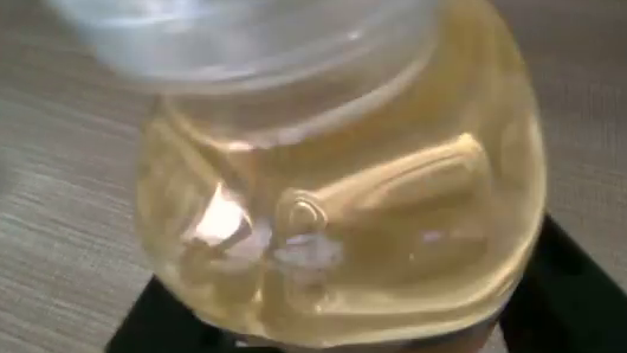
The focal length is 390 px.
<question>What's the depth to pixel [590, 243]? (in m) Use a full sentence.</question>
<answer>Pixel [590, 243] sits 0.183 m from the camera.</answer>
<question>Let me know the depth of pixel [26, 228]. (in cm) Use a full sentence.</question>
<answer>Pixel [26, 228] appears at a camera distance of 22.1 cm.</answer>
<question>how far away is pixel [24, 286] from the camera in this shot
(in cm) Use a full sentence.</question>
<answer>In camera coordinates, pixel [24, 286] has a depth of 20.3 cm.</answer>
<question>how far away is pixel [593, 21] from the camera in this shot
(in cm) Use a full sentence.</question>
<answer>Pixel [593, 21] appears at a camera distance of 25.3 cm.</answer>
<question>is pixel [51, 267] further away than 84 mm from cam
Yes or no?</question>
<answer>yes</answer>
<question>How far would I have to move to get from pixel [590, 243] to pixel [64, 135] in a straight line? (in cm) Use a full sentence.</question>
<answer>The actual distance between pixel [590, 243] and pixel [64, 135] is close to 31.1 cm.</answer>
